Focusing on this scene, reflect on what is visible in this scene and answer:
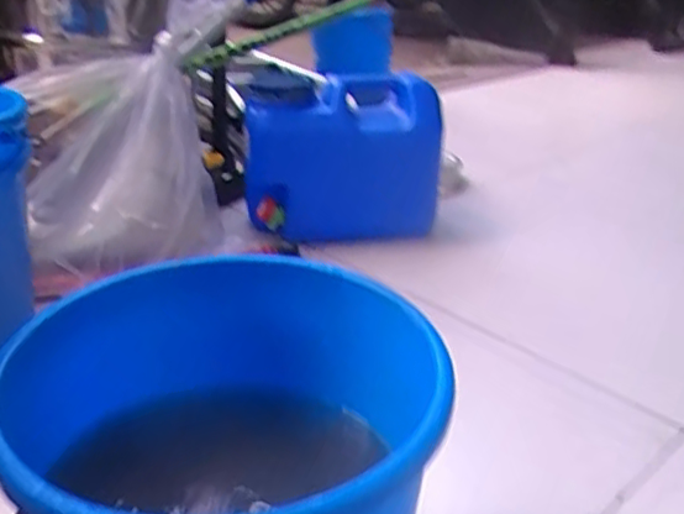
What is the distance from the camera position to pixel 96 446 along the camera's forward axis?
0.555 m

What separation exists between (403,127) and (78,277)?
0.528 meters

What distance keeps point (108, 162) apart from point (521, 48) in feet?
6.194

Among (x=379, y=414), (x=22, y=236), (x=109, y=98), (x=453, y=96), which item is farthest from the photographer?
(x=453, y=96)

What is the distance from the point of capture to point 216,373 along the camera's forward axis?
1.819 feet

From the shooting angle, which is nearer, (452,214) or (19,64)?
(19,64)

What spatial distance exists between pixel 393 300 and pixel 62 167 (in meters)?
0.633

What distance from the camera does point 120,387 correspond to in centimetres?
56.1

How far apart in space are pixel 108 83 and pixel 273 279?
567 mm

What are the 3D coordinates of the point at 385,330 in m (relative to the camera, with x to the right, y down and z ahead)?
(0.030, 0.050, 0.478)

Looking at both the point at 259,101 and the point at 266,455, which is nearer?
the point at 266,455

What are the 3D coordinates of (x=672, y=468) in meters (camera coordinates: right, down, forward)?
(0.336, 0.216, 0.718)

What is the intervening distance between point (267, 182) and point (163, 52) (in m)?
0.267

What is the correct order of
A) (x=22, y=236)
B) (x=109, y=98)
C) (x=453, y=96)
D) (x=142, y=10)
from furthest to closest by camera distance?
(x=453, y=96), (x=142, y=10), (x=109, y=98), (x=22, y=236)

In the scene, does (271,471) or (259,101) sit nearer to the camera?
(271,471)

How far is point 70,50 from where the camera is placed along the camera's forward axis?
1.071m

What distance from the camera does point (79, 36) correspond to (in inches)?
42.11

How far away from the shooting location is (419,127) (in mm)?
1131

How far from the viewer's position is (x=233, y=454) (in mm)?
545

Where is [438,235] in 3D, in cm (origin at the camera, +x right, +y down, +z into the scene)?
(17.3, -3.9, 126.1)

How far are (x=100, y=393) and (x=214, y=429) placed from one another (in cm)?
9.6

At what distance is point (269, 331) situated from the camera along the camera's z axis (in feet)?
1.773

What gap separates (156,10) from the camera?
1059 mm
